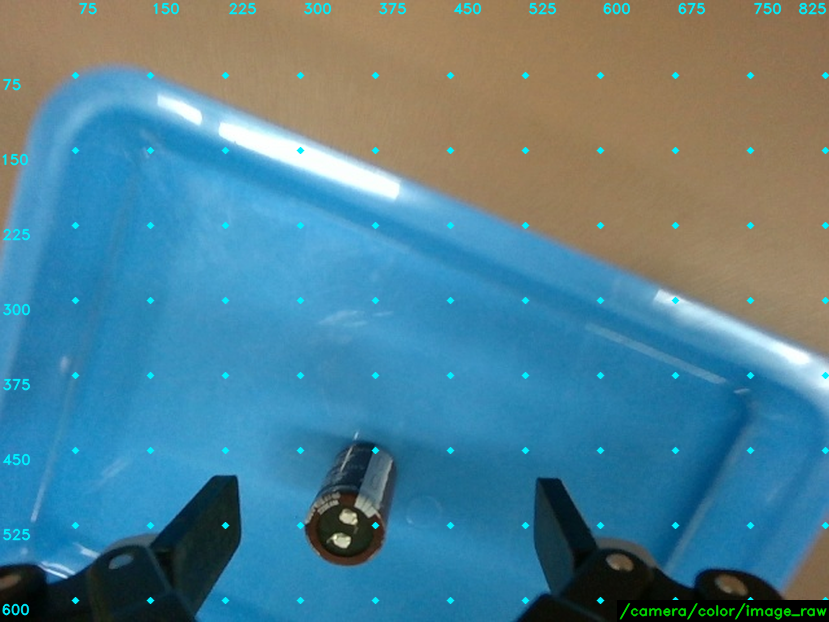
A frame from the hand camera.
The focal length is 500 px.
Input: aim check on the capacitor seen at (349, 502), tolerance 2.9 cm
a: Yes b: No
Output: a
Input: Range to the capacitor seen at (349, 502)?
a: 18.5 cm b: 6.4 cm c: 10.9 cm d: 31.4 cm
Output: a
